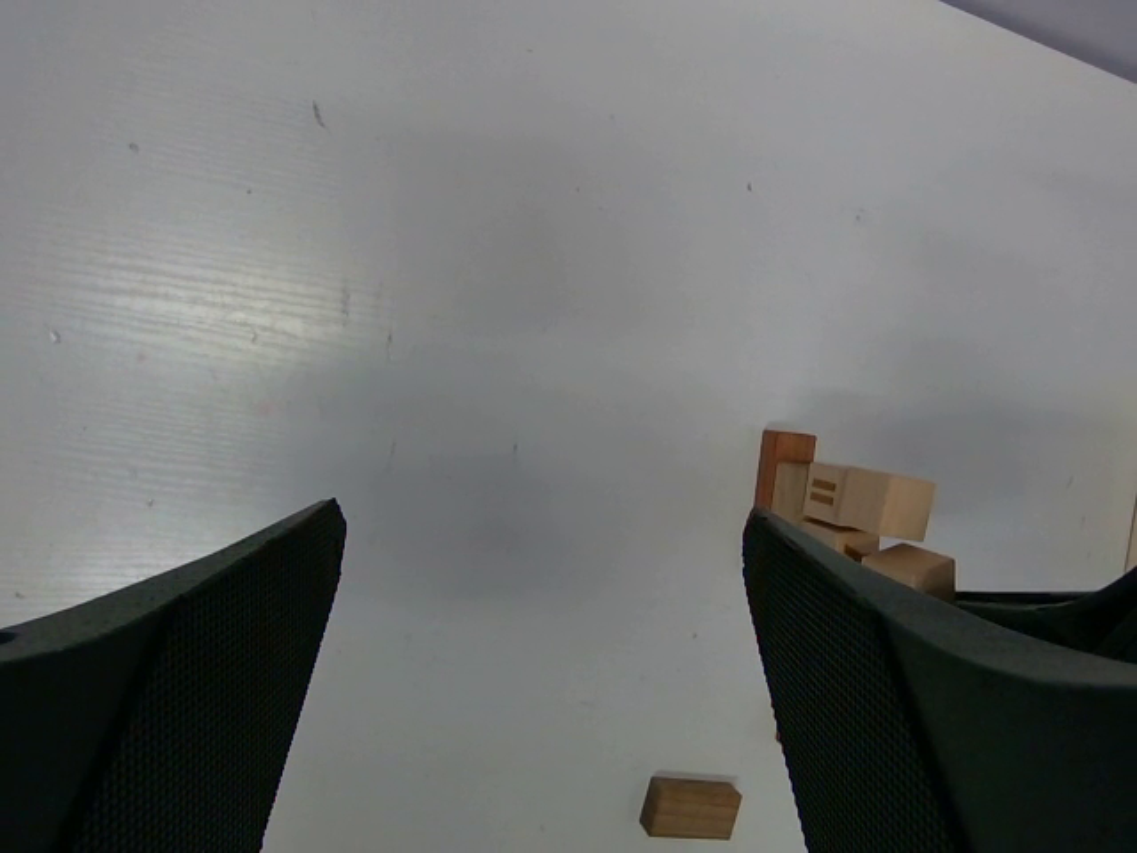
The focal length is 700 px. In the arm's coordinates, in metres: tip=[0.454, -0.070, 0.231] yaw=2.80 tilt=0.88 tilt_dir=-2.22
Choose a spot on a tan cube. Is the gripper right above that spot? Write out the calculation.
Tan cube: pixel (885, 505)
Where the gripper would land: (411, 441)
Offset right in the image ≈ 0.210 m
Offset up in the image ≈ -0.026 m
Image right, in the arm's axes = (cos(yaw), sin(yaw)) = (cos(2.80), sin(2.80)) = (-0.942, 0.335)
Image up, in the arm's axes = (-sin(yaw), cos(yaw)) = (-0.335, -0.942)
Move = offset right · image right + offset up · image up = 0.210 · (-0.942, 0.335) + (-0.026) · (-0.335, -0.942) = (-0.189, 0.095) m
Target = tip + move = (0.454, -0.070) + (-0.189, 0.095) = (0.265, 0.025) m
Length of the move = √((-0.189)² + 0.095²) = 0.212 m
Lined up (within 0.02 m)? 0.212 ≥ 0.02, so no
